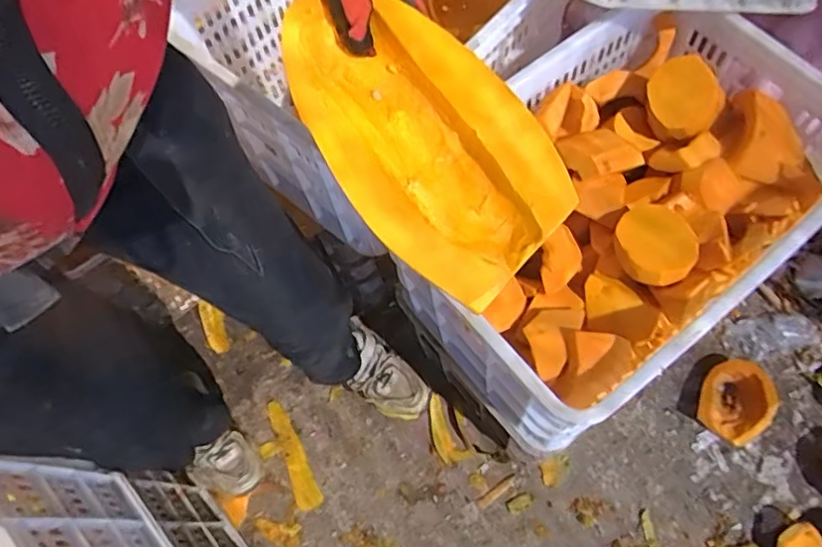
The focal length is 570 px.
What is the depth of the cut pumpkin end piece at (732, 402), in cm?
102.0
